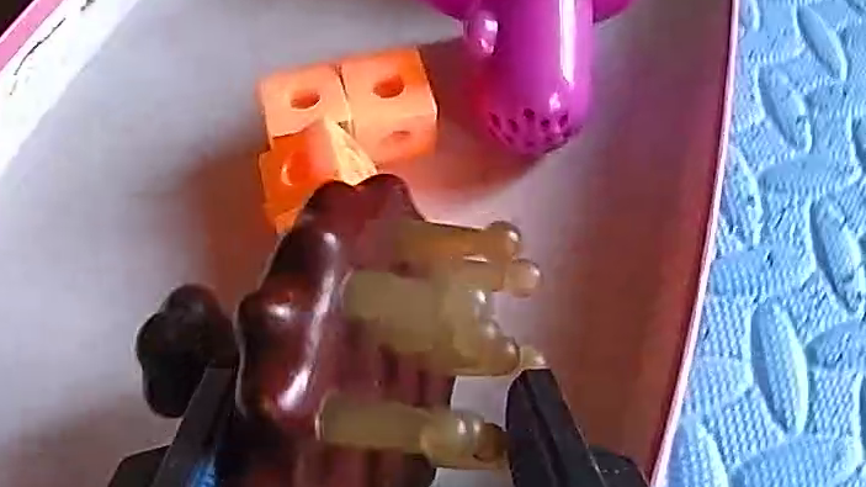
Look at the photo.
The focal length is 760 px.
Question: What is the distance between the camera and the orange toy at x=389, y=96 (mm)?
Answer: 181 mm.

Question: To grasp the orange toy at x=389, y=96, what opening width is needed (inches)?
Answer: 0.8 in.

